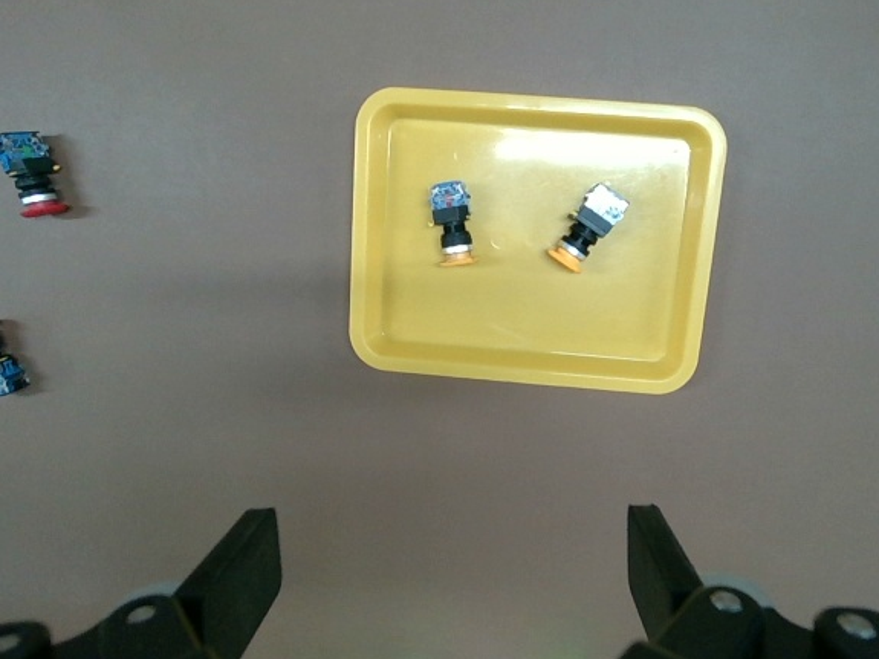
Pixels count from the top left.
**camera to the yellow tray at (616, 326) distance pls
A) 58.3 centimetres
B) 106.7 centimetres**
A) 58.3 centimetres

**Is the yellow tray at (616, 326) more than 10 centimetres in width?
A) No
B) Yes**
B) Yes

